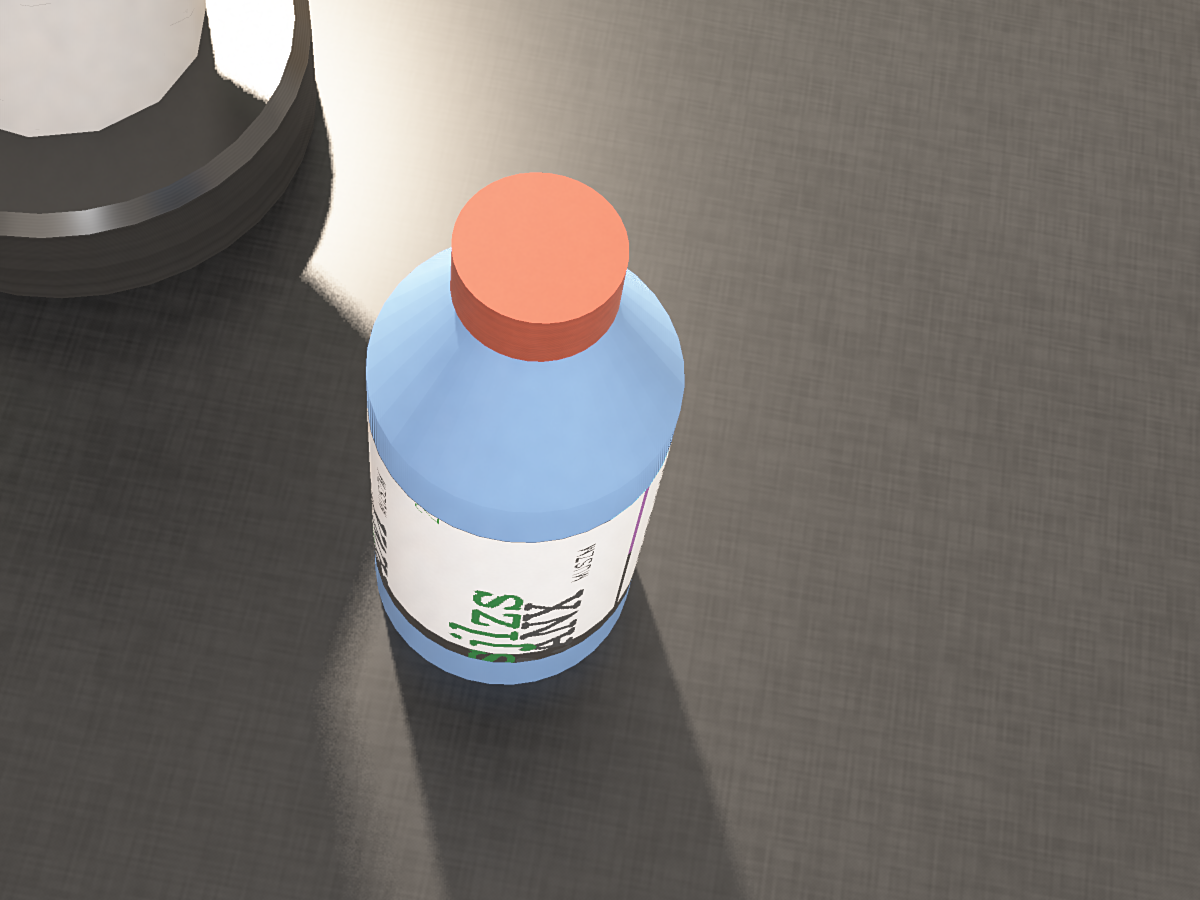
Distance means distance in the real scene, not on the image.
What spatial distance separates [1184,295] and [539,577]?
21.8 cm

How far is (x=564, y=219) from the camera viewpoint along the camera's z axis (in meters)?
0.304

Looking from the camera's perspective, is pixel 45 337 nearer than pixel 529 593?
No

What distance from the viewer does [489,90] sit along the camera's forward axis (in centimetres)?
48.5

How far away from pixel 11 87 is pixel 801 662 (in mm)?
224

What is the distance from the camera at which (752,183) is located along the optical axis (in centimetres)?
48.0

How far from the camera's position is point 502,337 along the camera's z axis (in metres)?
0.301

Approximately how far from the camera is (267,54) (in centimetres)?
44.1

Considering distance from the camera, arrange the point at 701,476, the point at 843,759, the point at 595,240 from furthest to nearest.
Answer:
1. the point at 701,476
2. the point at 843,759
3. the point at 595,240

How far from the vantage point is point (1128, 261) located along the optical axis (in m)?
0.480

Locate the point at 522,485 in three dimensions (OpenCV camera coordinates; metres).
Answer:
(-0.014, 0.006, 0.322)

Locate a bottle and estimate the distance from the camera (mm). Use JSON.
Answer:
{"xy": [518, 432], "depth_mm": 317}

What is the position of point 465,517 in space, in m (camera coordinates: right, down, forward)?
(-0.025, 0.013, 0.332)

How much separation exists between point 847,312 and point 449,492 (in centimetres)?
17.2

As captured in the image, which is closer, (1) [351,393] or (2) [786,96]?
(1) [351,393]

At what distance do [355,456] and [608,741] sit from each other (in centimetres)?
9.3

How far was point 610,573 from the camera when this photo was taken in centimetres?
37.2

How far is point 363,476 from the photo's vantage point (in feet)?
1.414
